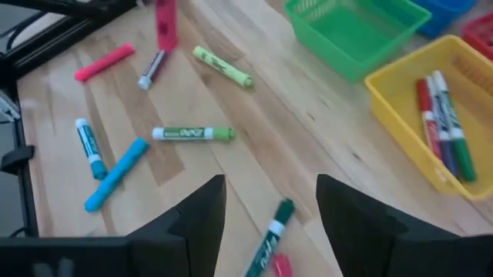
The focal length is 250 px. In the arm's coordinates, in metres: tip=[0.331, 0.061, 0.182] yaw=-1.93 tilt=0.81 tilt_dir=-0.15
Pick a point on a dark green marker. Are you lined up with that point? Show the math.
Dark green marker: at (271, 228)
Where the gripper would land if lowered straight down: (294, 226)
Error right in the image ≈ -0.025 m
Error up in the image ≈ -0.003 m
Image right, in the arm's axes = (cos(yaw), sin(yaw)) = (cos(-1.93), sin(-1.93)) = (-0.352, -0.936)
Image up, in the arm's axes = (-sin(yaw), cos(yaw)) = (0.936, -0.352)
Move = error right * image right + error up * image up = -0.025 * (-0.352, -0.936) + (-0.003) * (0.936, -0.352) = (0.006, 0.024) m
New position = tip + move = (0.331, 0.061) + (0.006, 0.024) = (0.337, 0.085) m
Length of the move = sqrt(0.006^2 + 0.024^2) = 0.025 m
Lined up (within 0.02 m)? 0.025 >= 0.02, so no
